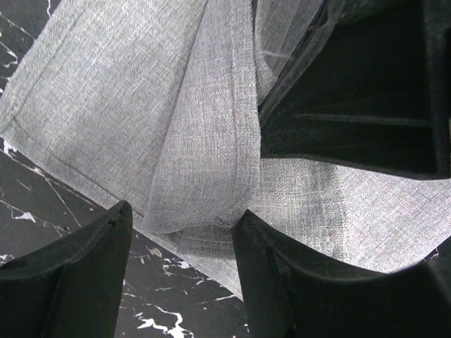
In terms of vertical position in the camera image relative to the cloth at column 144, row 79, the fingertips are further down.
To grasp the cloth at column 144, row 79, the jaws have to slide left.
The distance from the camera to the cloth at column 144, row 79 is 6.4 inches.
